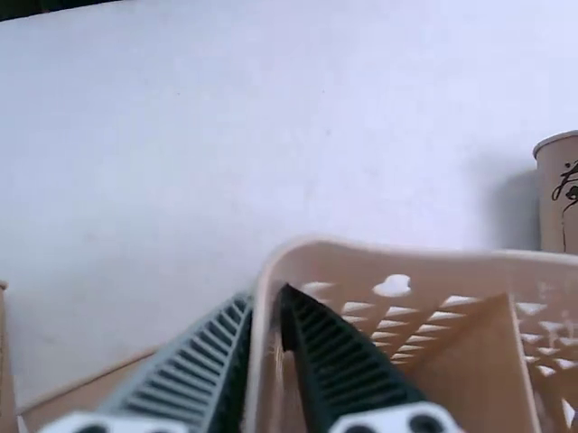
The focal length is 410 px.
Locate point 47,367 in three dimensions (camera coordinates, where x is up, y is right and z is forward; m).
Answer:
(-0.094, -0.141, 0.250)

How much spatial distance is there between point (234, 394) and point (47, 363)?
0.207 m

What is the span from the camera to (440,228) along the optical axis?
27.6cm

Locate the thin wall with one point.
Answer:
(361, 262)

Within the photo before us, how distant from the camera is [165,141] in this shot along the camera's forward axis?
272 mm

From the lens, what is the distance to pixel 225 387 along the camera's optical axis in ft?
0.302

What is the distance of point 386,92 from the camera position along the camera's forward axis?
284 mm

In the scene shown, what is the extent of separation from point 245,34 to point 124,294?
0.192m

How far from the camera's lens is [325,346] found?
10.2 centimetres

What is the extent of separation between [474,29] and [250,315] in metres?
0.279

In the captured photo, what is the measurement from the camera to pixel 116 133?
272 millimetres

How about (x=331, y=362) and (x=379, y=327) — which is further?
(x=379, y=327)

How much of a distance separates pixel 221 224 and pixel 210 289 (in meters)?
0.042

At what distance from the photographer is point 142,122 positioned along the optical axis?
274mm

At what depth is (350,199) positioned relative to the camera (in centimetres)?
27.4

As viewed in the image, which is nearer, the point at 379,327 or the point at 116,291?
the point at 379,327

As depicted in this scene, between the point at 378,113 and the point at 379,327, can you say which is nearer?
the point at 379,327

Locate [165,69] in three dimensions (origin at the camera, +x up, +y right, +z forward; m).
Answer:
(0.098, -0.078, 0.280)
